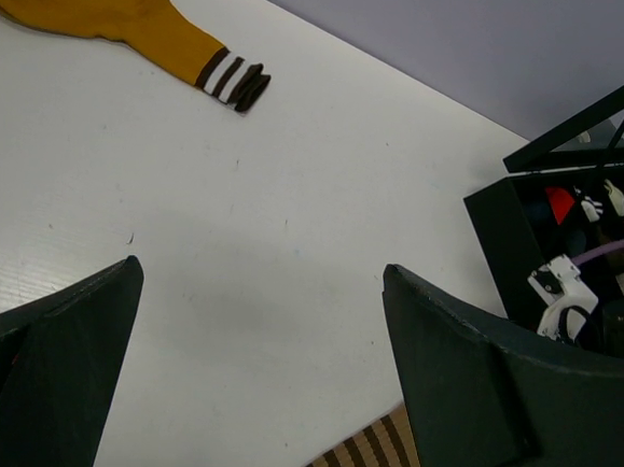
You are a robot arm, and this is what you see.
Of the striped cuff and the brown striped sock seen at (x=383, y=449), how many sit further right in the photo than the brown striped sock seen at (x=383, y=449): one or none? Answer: None
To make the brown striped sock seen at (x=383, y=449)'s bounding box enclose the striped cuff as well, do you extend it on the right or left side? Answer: Left
